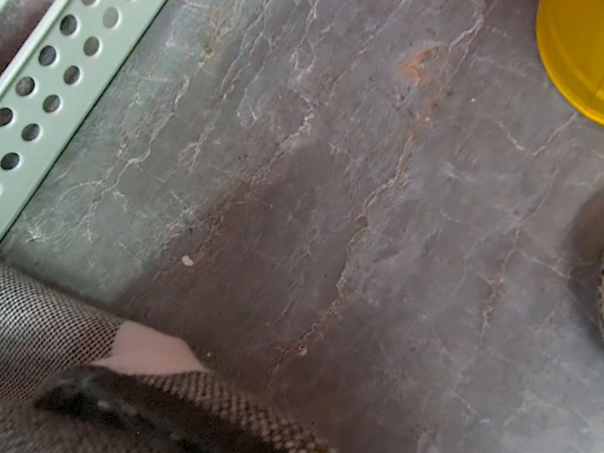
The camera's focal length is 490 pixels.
When you look at this picture and think about how far things are from the camera, which would you say is nearer, the spot at [206, 168] or the spot at [537, 177]? Answer: the spot at [537, 177]
Do you think the spot at [530, 278] or the spot at [318, 110] is closer to the camera? Answer: the spot at [530, 278]
Find the distance between the spot at [534, 91] and the camera. Answer: around 7.8 inches
What's the depth to the spot at [391, 273]? Answer: around 7.7 inches
